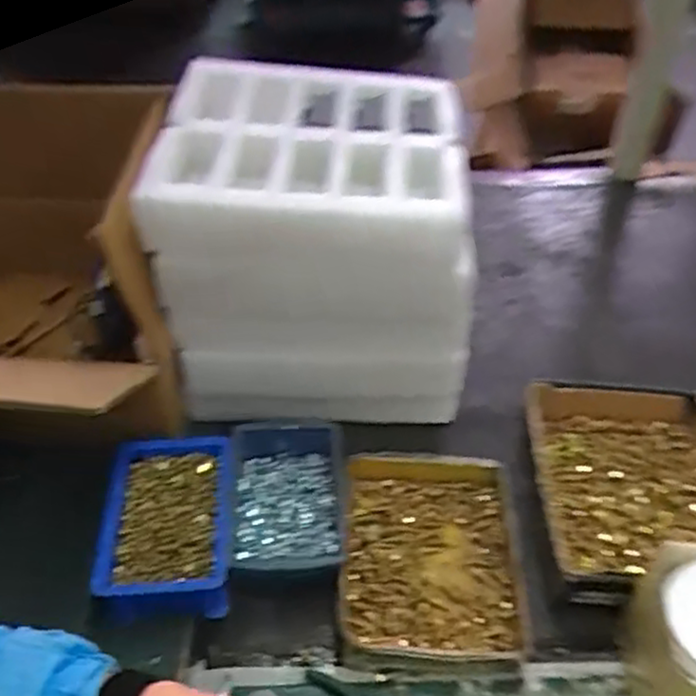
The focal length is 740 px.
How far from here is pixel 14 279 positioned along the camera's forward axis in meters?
0.841

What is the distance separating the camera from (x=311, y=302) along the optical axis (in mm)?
606

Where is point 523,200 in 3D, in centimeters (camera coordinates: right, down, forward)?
(25.0, -21.0, 105.5)

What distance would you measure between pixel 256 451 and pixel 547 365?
0.372m

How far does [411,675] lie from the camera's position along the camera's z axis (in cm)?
54.9

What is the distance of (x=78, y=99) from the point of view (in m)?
0.669

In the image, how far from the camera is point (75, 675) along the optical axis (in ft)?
1.192

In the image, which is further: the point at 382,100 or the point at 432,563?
the point at 382,100

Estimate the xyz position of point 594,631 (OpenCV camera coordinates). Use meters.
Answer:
(0.194, 0.224, 0.584)

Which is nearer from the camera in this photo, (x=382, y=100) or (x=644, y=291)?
(x=382, y=100)

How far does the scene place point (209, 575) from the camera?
1.797 feet

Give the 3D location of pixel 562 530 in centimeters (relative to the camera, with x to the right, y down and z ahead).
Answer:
(18.1, 15.4, 62.4)

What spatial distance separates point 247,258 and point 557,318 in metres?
0.457

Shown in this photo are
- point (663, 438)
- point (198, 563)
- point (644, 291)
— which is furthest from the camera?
point (644, 291)

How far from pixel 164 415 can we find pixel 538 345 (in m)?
0.449

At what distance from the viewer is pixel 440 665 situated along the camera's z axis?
544 mm

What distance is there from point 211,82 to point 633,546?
56.0cm

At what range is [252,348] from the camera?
64.4cm

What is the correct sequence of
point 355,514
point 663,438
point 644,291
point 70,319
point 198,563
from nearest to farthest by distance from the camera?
point 198,563 < point 355,514 < point 663,438 < point 70,319 < point 644,291

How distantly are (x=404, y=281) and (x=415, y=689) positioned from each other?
30.8 centimetres

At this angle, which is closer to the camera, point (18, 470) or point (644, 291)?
point (18, 470)

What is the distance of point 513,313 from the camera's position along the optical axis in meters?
0.883

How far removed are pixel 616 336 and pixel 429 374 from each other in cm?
31.8
